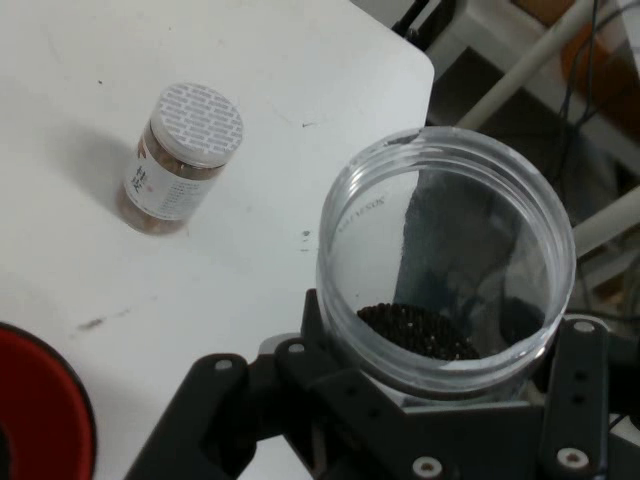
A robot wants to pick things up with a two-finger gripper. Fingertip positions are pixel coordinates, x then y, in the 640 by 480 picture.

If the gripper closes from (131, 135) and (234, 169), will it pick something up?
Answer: Yes

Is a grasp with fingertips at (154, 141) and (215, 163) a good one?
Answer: No

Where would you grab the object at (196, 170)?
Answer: [[134, 114], [238, 173]]

